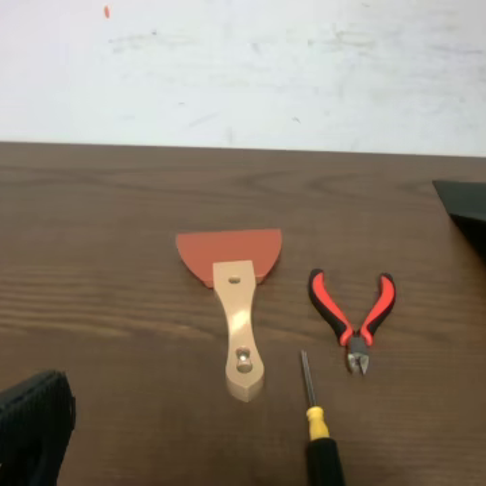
Are your fingers closer to the wooden handle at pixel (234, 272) or the screwdriver? Tell me briefly.
The screwdriver is closer.
